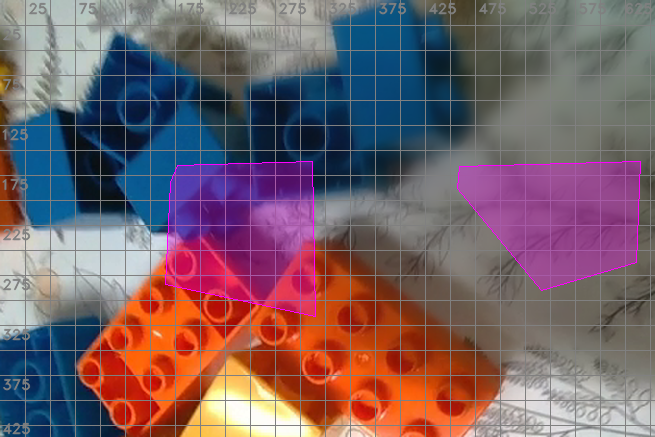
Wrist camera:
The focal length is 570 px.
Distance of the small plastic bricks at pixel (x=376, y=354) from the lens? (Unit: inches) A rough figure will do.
Approx. 6 in
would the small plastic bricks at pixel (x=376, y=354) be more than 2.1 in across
No
